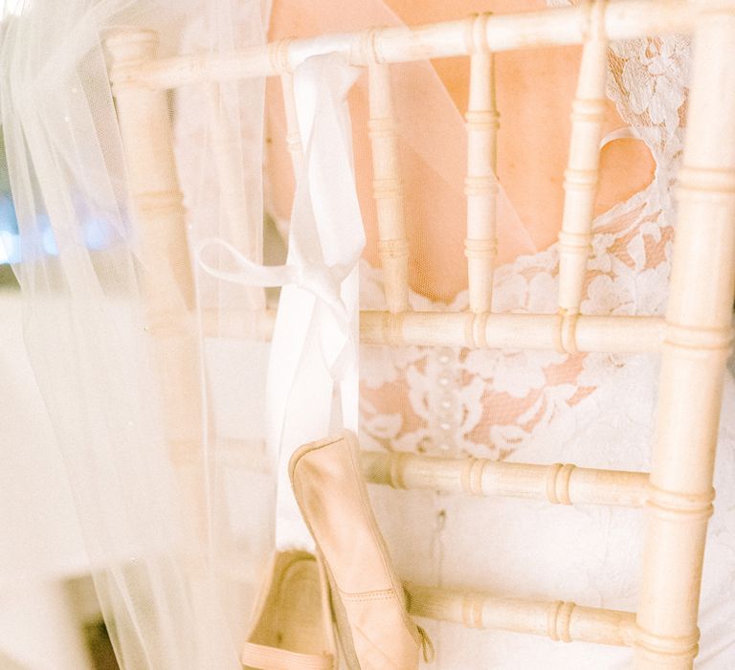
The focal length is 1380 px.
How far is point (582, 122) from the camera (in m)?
0.94
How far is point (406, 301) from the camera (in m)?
1.05
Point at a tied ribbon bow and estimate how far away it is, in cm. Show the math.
Pixel: (311, 287)
Endpoints: (292, 544), (330, 54)
Size in the image = √((330 − 292)² + (544 − 54)²) = 491 px
Real size ≈ 36.0 cm
Depth = focal length × real size ÷ size in the image = 1380 × 36.0 ÷ 491 = 101.2 cm
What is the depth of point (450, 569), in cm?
110.5
